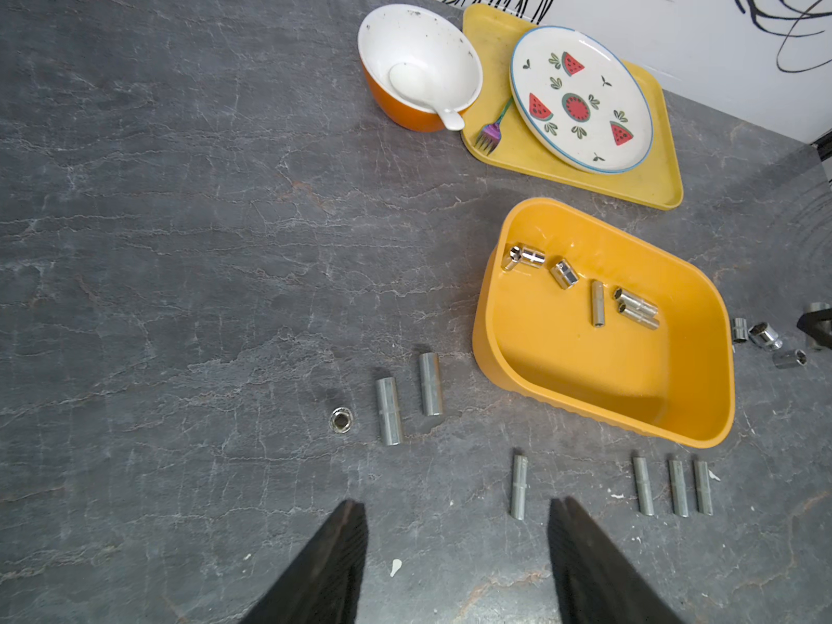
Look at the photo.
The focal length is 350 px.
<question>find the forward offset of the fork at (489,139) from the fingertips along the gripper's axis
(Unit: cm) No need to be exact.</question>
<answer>36</answer>
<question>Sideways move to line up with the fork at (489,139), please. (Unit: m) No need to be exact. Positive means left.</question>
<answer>-0.04</answer>
